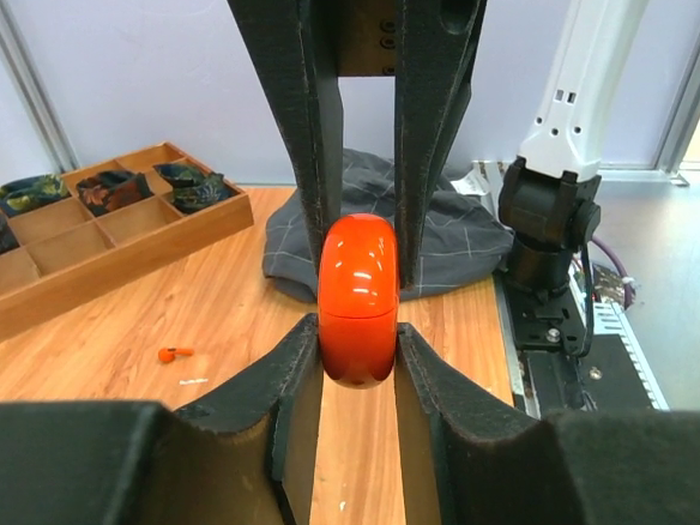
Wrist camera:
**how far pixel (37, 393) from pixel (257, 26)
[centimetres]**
about 46.3 cm

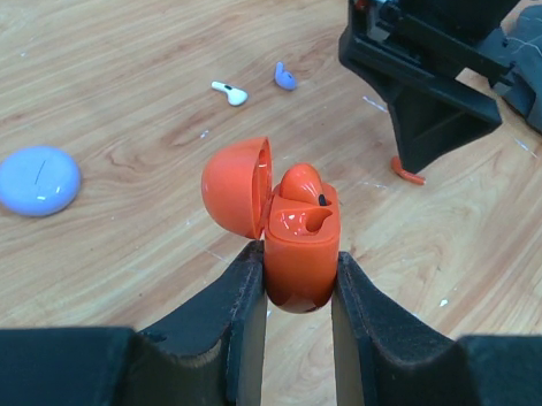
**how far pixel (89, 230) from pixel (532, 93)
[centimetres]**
about 39.4 cm

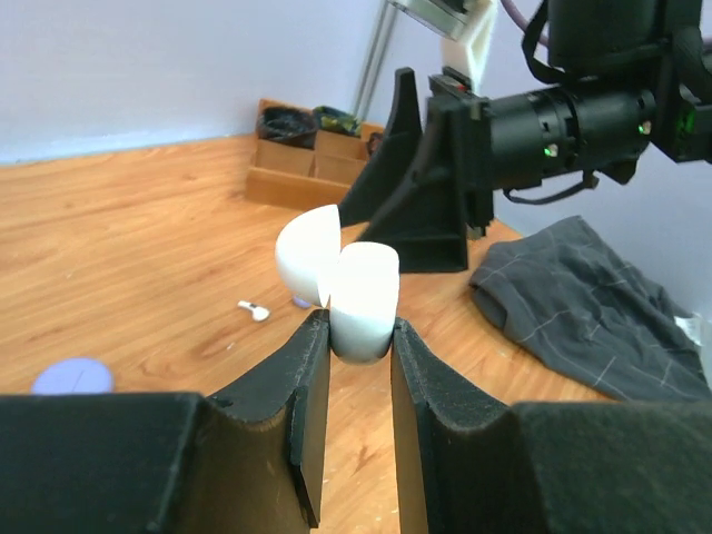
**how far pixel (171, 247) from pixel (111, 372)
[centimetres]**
about 16.4 cm

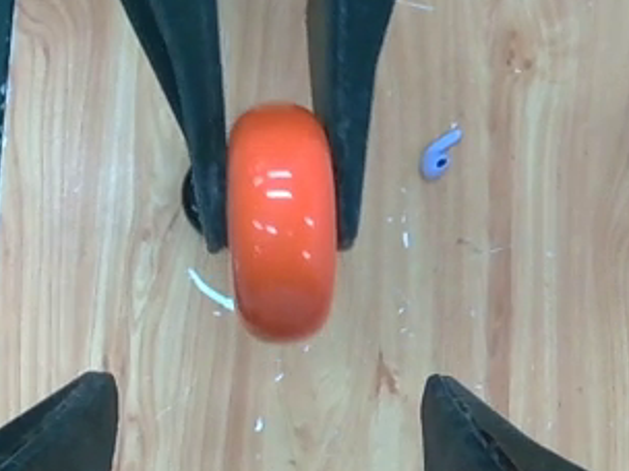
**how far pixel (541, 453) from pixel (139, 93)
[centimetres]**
about 35.5 cm

